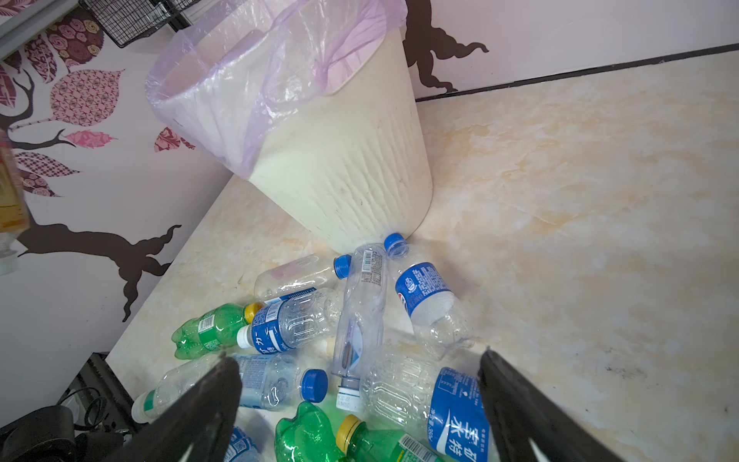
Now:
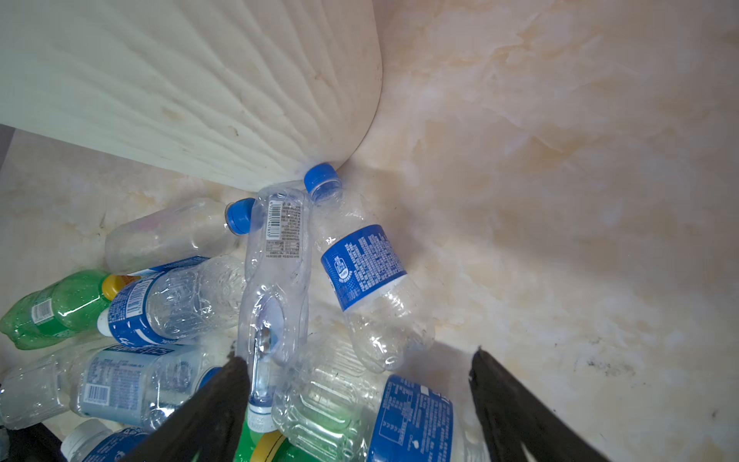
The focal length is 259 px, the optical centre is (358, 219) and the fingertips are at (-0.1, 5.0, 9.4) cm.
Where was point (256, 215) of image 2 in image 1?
[354, 264]
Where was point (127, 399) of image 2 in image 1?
[254, 381]
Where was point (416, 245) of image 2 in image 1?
[461, 286]
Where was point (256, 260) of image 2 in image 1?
[352, 288]
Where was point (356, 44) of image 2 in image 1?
[418, 169]
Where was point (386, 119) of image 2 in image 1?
[435, 211]
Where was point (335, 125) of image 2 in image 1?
[406, 209]
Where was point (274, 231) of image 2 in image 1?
[366, 267]
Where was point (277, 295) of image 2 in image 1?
[365, 307]
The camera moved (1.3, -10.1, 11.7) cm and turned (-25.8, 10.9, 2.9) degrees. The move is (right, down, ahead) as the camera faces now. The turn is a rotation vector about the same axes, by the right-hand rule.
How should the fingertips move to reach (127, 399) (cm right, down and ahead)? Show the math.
Same point in image 1: (254, 381)
Lens distortion: small
Without the rotation = (254, 381) rotated by (25.8, -10.9, -2.9) degrees = (219, 260)
Parallax in y = 260 - 399 = -139 px
Pixels from centre = 260 - 219 = 41 px
Depth = (focal length × move down - pixels from centre × move ahead) / parallax = (259 × (-10.1) - 41 × 11.7) / (-139) = (-2615.9 - 479.7) / (-139) = -3095.6 / (-139) = 22.3 cm
Right of the camera ≈ -19.9 cm
Down from the camera ≈ 14.6 cm
Offset = (right, down, depth) - fingertips = (-19.9, 14.6, 22.3) - (-0.1, 5.0, 9.4) = (-19.8, 9.6, 12.9) cm
Would closing now pinch that exact spot? no
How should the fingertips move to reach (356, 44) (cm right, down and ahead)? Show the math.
Same point in image 1: (418, 169)
Lens distortion: small, but non-square pixels can throw off triangulation
Depth ≈ 17.8 cm
Right of the camera ≈ -0.1 cm
Down from the camera ≈ -11.2 cm
Offset = (right, down, depth) - fingertips = (-0.1, -11.2, 17.8) - (-0.1, 5.0, 9.4) = (0.0, -16.2, 8.4) cm
Would closing now pinch that exact spot? no
